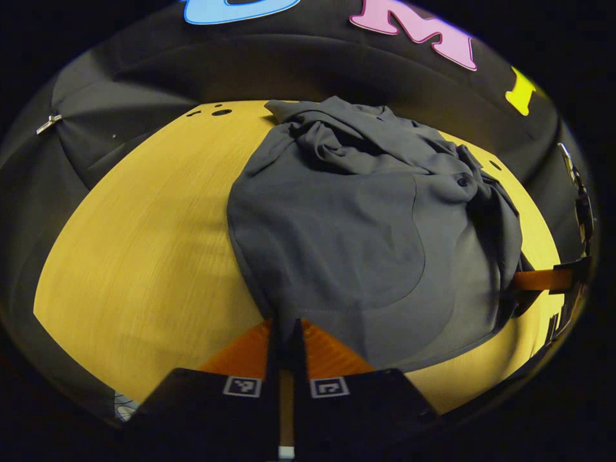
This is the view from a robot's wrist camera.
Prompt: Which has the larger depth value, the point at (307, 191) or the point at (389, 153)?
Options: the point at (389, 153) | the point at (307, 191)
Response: the point at (389, 153)

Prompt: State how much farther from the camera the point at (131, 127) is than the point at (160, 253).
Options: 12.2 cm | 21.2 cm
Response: 21.2 cm

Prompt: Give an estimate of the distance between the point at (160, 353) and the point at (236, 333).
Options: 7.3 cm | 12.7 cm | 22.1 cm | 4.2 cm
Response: 7.3 cm

